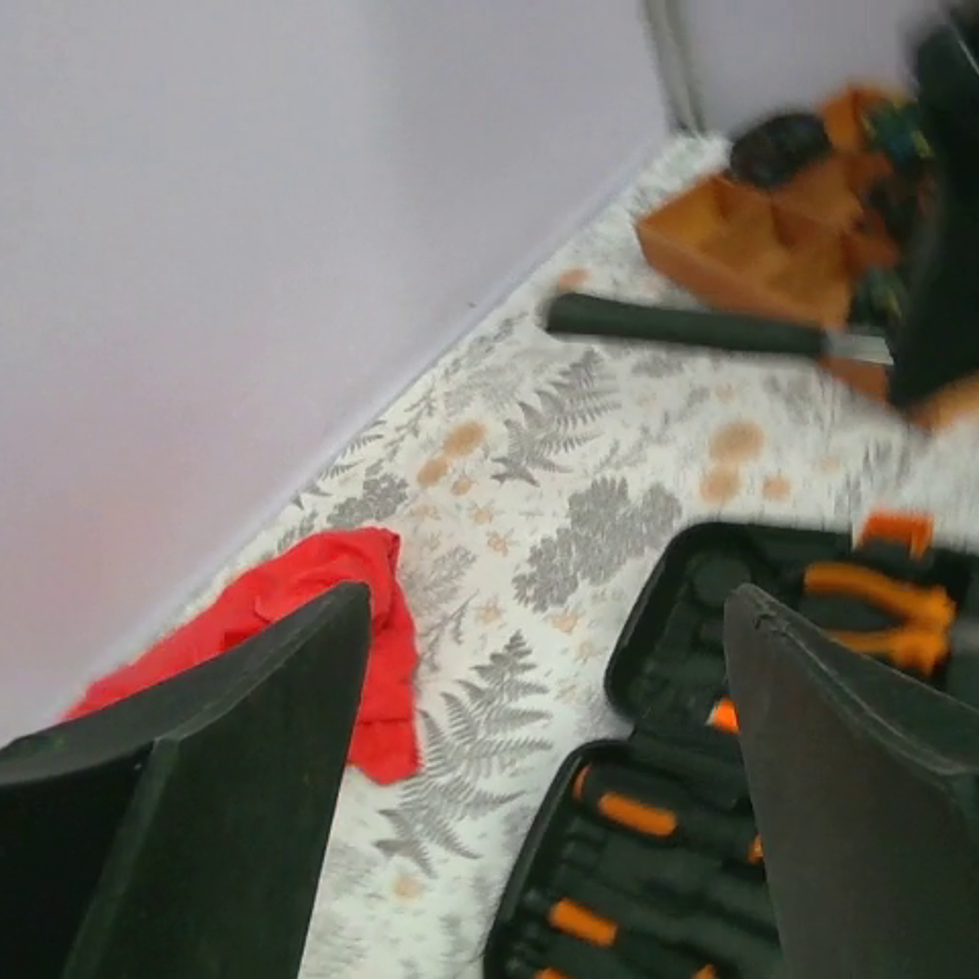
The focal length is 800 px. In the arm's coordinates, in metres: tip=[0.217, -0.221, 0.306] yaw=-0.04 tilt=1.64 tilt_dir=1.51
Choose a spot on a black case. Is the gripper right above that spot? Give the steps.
Black case: at (706, 898)
Where the gripper would land: (792, 976)
Gap right in the picture ≈ -0.029 m
Gap up in the picture ≈ 0.028 m
Picture right, in the arm's axes = (cos(yaw), sin(yaw)) = (cos(-0.04), sin(-0.04)) = (0.999, -0.040)
Picture up, in the arm's axes = (-sin(yaw), cos(yaw)) = (0.040, 0.999)
Move = gap right × picture right + gap up × picture up = -0.029 × (0.999, -0.040) + 0.028 × (0.040, 0.999) = (-0.028, 0.029) m
Target = tip + move = (0.217, -0.221) + (-0.028, 0.029) = (0.189, -0.192) m
Distance to move = √((-0.028)² + 0.029²) = 0.040 m
Lined up (within 0.02 m)? 0.040 ≥ 0.02, so no
